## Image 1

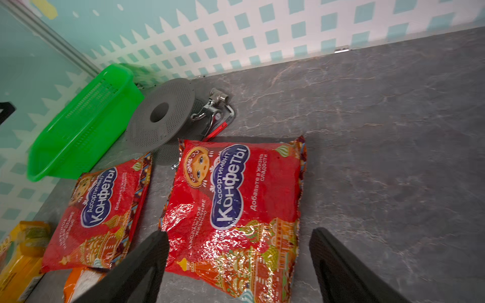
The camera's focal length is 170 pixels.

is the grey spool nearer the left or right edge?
Left.
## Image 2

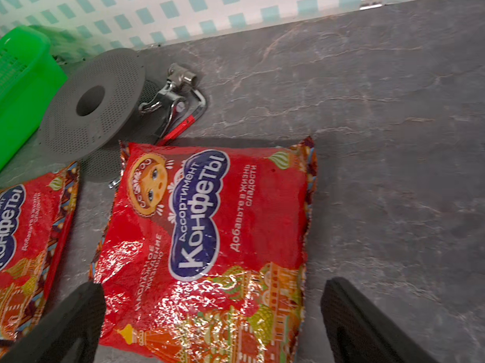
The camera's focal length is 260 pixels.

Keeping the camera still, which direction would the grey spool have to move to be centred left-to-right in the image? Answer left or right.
Right.
